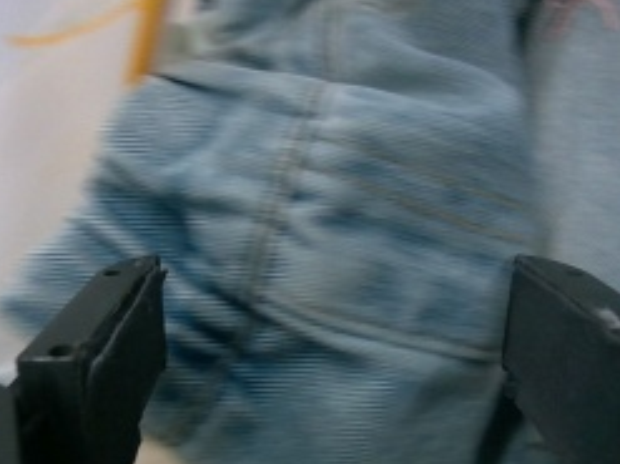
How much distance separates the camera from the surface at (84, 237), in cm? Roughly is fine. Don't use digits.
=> Eleven centimetres
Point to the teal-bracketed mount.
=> No teal-bracketed mount in view
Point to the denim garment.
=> (362, 204)
